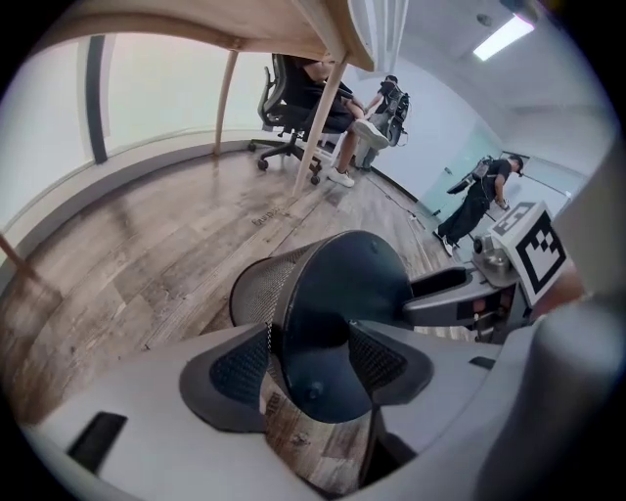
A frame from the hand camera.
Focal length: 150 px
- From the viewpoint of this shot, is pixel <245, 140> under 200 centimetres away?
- yes
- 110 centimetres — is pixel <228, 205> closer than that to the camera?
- yes
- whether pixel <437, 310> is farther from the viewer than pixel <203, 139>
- no
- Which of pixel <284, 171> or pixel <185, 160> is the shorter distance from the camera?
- pixel <185, 160>
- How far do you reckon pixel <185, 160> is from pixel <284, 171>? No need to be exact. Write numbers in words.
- sixty-five centimetres
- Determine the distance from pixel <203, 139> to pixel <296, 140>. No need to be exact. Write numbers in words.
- seventy-two centimetres
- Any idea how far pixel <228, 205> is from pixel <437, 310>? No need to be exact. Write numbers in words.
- sixty-eight centimetres
